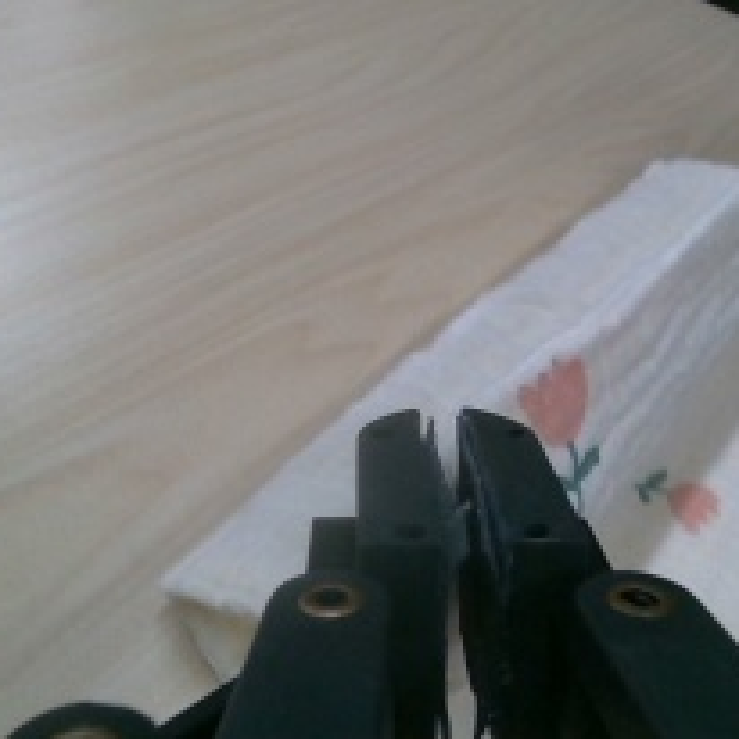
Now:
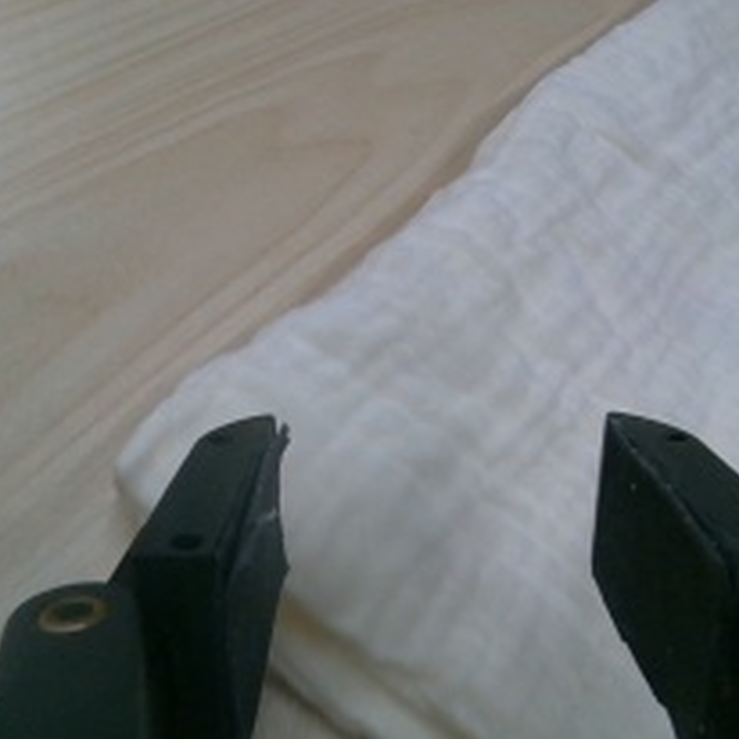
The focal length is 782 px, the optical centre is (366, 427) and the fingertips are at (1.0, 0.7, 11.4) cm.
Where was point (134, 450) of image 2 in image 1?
[195, 581]
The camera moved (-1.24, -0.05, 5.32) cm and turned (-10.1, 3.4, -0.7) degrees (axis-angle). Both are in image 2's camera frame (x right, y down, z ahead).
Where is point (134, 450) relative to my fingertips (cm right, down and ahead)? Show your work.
Same point in image 1: (195, 581)
Lens distortion: small, but there's too little parallax to triangulate reliably
Estimated depth ≈ 13.7 cm
Right of the camera = (x - centre x) * depth / focal length = (134 - 366) * 13.7 / 782 = -4.1 cm
Down from the camera = (y - centre y) * depth / focal length = (450 - 427) * 13.7 / 782 = 0.4 cm
From the fingertips = (right, down, depth) - fingertips = (-4.1, 0.4, 13.7) - (1.0, 0.7, 11.4) = (-5.1, -0.3, 2.3) cm
Would closing now pinch that exact spot? no
